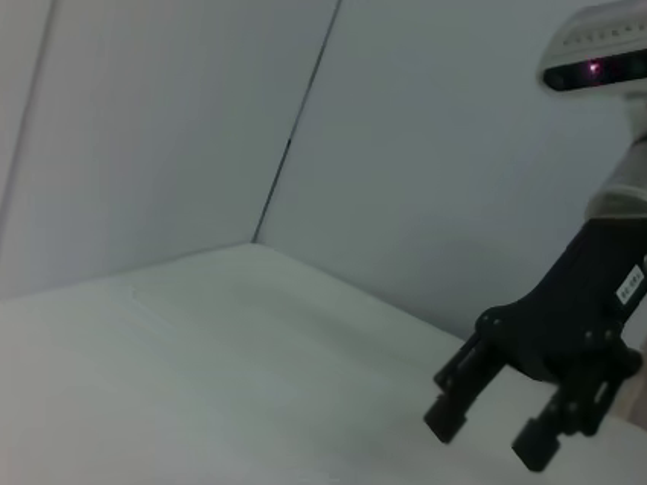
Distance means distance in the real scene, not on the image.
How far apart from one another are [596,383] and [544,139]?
15.64 inches

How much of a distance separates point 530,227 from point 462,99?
0.415 ft

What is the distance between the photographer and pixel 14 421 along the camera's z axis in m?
0.484

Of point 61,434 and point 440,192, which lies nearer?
point 61,434

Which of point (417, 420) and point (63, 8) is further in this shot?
point (417, 420)

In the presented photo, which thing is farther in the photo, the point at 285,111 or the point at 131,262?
the point at 285,111

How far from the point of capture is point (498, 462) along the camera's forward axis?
0.646 m

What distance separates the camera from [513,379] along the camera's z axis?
80.9 cm

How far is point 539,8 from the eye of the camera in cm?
78.8

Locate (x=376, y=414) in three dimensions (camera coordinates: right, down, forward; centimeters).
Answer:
(3.7, 12.1, 65.0)

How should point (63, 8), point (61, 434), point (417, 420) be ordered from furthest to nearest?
1. point (417, 420)
2. point (63, 8)
3. point (61, 434)

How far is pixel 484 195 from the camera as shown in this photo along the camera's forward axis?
83.4 centimetres

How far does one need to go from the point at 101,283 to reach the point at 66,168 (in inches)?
4.61

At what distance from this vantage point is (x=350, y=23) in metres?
0.855

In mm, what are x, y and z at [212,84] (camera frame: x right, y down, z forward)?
(-87, -124, 727)

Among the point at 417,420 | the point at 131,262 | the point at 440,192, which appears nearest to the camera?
the point at 417,420

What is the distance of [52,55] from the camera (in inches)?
21.99

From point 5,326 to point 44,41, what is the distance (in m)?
0.180

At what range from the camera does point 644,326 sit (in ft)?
2.729

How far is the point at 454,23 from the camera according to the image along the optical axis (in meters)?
0.818

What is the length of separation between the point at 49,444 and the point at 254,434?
13.4 cm

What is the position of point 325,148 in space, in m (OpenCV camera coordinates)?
(0.001, -0.090, 0.887)

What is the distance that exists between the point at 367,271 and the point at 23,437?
1.539ft
